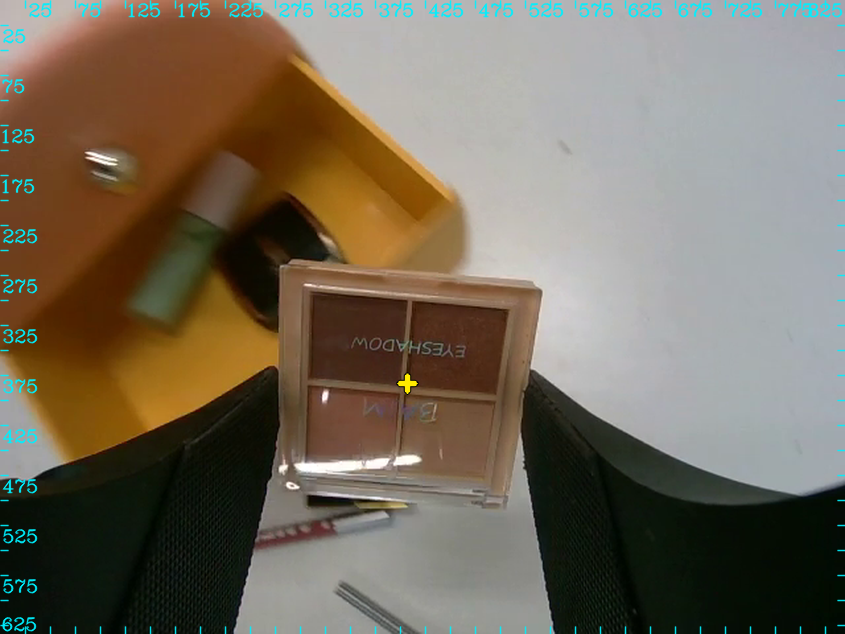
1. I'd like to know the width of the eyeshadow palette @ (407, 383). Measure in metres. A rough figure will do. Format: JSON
{"value_m": 0.07}
